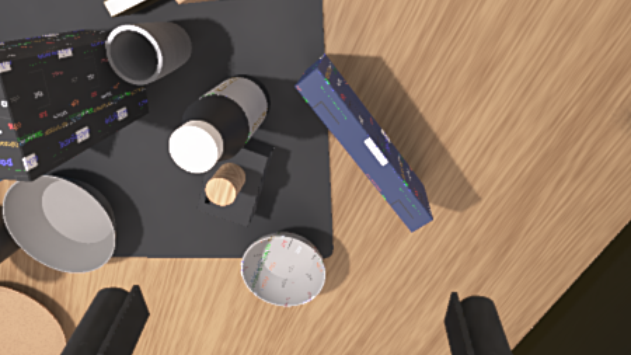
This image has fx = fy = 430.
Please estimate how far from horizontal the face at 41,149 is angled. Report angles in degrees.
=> Approx. 90°
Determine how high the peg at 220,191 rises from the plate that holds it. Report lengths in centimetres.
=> Approx. 3.4 centimetres
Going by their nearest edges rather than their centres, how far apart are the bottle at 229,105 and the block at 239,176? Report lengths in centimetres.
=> Approx. 0.9 centimetres
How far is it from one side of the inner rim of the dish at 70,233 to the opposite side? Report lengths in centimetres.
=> Approx. 10.6 centimetres
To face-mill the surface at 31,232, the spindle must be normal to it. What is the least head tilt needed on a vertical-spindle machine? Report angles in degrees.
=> Approx. 61°
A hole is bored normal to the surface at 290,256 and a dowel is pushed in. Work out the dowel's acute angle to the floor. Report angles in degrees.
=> Approx. 90°
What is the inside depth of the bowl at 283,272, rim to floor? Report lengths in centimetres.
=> Approx. 2.7 centimetres
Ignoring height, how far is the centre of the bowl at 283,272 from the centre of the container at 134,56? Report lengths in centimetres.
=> Approx. 22.4 centimetres
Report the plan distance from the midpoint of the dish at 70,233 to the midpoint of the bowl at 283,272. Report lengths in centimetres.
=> Approx. 22.1 centimetres
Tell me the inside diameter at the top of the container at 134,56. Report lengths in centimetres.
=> Approx. 3.5 centimetres
